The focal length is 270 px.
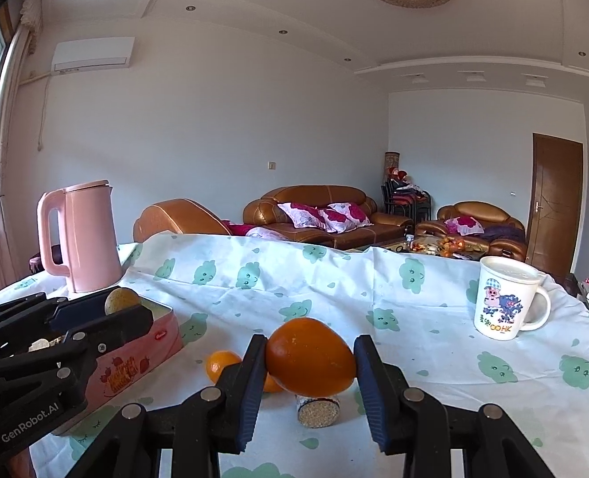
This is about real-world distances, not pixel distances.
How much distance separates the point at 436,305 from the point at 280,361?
363mm

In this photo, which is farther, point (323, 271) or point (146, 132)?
point (146, 132)

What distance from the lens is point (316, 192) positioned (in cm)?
328.5

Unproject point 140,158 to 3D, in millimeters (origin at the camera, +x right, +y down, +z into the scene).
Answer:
(-1413, -776, 2144)

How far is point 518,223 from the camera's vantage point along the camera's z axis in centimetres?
274.1

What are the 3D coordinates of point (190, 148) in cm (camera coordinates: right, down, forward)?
(-102.4, -91.6, 244.8)

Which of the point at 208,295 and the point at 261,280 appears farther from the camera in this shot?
the point at 261,280

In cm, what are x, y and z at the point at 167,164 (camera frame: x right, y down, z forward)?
(-120.4, -73.4, 232.5)

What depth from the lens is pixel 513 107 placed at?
2.774m

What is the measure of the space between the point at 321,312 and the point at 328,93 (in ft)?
12.623

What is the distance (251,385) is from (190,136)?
2778 mm

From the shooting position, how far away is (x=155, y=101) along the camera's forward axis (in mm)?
2118

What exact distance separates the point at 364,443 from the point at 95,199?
0.573 m

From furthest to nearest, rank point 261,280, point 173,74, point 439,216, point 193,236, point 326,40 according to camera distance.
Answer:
point 439,216 > point 326,40 > point 173,74 > point 193,236 > point 261,280

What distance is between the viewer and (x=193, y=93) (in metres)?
2.354

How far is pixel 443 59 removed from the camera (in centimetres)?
272.6

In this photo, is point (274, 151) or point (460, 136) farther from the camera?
point (460, 136)

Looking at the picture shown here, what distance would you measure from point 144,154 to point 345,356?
8.658ft

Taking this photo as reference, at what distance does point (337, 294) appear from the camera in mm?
423

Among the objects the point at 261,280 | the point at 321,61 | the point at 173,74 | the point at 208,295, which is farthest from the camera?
the point at 321,61

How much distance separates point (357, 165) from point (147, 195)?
3046 millimetres

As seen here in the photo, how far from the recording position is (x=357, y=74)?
3780mm

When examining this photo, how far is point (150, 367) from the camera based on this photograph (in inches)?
9.23
